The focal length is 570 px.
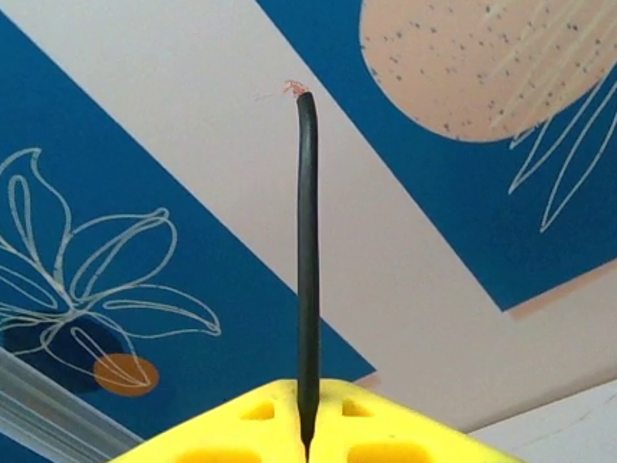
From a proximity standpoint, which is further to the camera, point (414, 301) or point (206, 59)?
point (414, 301)

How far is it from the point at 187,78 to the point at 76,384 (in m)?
0.332

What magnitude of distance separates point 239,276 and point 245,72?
0.556ft

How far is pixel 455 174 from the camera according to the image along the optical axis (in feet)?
1.279

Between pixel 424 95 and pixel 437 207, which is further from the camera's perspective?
pixel 437 207

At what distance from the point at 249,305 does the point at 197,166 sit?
13.6 centimetres

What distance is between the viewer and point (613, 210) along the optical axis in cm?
40.8

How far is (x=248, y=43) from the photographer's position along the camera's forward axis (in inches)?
13.12

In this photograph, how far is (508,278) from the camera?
44.9 centimetres

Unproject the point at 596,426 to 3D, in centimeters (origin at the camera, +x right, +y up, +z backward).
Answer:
(24.7, -16.7, -49.5)

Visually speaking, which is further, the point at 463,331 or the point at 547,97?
the point at 463,331

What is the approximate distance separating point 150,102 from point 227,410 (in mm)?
309

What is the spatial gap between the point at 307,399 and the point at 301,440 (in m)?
0.011

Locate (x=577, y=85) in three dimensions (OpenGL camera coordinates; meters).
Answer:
(0.168, 0.091, -0.349)

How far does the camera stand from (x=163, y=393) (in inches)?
21.17

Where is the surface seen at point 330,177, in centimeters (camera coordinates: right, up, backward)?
(1.5, 3.8, -39.1)

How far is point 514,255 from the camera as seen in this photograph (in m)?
0.435

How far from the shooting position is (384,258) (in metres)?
0.436

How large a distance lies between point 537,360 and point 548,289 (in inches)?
3.34

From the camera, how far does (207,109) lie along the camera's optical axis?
1.181ft

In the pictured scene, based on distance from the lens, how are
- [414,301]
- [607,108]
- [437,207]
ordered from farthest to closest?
[414,301] > [437,207] > [607,108]

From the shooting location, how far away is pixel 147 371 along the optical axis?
0.519m

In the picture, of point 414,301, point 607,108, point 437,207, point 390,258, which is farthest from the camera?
point 414,301
